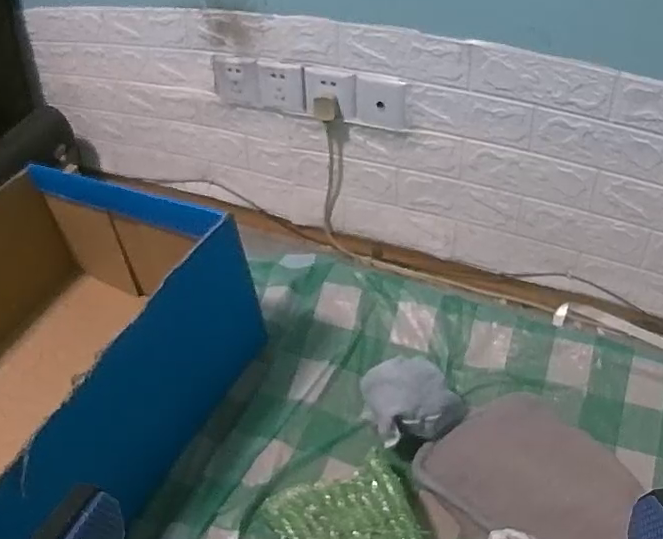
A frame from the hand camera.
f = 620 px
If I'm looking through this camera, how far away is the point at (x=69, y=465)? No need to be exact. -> 28 centimeters
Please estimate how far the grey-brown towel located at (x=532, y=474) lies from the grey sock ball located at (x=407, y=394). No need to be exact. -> 9 centimeters
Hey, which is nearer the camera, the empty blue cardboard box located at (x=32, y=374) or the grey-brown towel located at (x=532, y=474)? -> The grey-brown towel
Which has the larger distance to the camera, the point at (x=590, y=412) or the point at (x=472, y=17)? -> The point at (x=472, y=17)
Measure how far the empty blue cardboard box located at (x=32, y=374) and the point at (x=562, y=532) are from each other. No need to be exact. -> 39 centimeters
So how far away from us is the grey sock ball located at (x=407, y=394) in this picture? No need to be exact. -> 35 centimeters
